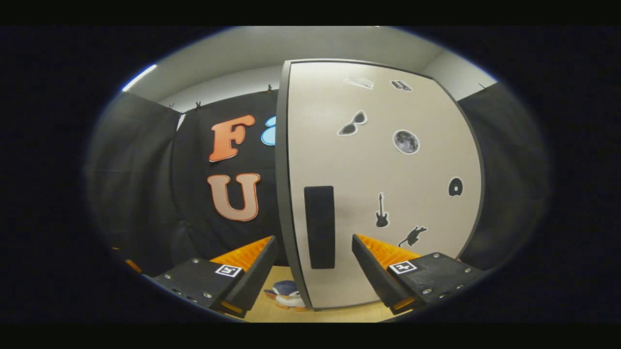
How wide is the dark handle from the gripper's point of view in cm? Format: JSON
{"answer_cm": 4}
I want to know how far the cabinet is from the camera. (in cm) Format: JSON
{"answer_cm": 20}
